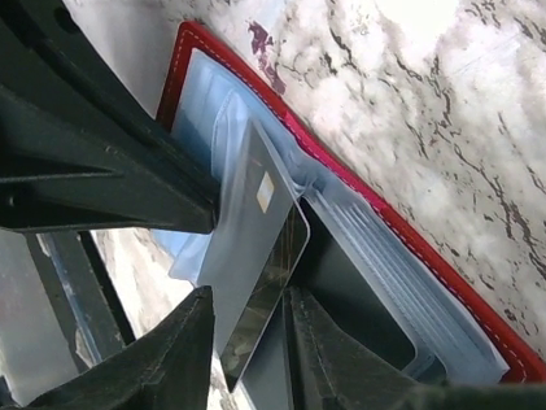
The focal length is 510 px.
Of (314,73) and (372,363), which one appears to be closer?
(372,363)

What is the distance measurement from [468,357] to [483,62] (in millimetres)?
67

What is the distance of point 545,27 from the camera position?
0.101 meters

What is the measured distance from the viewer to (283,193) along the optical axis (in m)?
0.147

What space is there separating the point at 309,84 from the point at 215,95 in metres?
0.039

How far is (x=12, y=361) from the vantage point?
0.688 meters

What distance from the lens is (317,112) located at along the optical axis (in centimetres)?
15.2

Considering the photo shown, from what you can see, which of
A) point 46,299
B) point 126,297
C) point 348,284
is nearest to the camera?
point 348,284

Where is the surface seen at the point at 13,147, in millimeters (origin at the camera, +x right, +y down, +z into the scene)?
(-88, -19, 172)

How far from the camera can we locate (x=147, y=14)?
0.695 feet

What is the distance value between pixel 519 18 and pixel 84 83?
0.126 m

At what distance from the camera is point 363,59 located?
0.135 m

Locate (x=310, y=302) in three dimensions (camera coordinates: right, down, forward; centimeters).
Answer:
(0.9, 2.4, 12.5)

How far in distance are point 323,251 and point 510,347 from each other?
5.5 centimetres

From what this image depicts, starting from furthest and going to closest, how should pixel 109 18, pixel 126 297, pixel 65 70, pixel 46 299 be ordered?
pixel 46 299 → pixel 126 297 → pixel 109 18 → pixel 65 70

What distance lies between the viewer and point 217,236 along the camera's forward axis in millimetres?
187

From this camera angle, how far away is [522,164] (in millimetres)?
110

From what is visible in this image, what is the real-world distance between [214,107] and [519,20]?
10.2 centimetres

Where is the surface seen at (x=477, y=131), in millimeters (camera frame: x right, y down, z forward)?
(46, -16, 116)

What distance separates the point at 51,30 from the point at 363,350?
0.137 m

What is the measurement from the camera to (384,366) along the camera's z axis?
0.281 ft

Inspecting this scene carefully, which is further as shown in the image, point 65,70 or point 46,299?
point 46,299

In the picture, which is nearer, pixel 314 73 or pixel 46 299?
pixel 314 73
